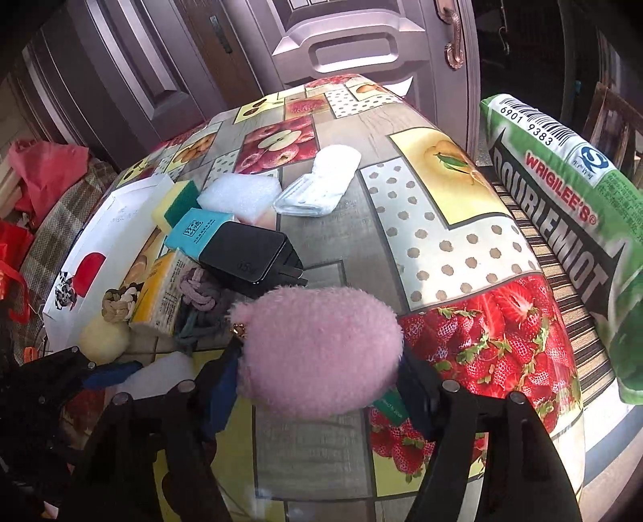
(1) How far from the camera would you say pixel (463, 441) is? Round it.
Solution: I'd estimate 5 cm.
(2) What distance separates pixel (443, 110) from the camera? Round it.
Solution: About 72 cm.
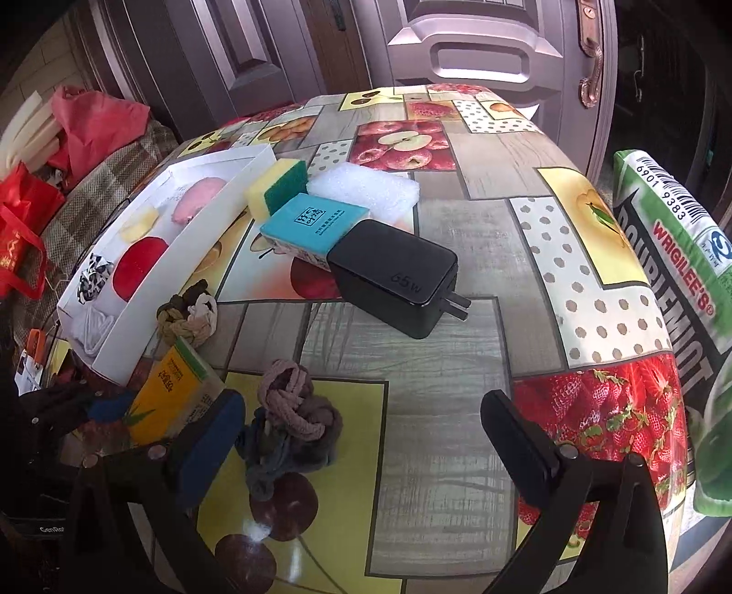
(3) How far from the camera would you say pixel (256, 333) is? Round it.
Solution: I'd estimate 18 cm.
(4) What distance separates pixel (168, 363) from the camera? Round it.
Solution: About 14 cm.
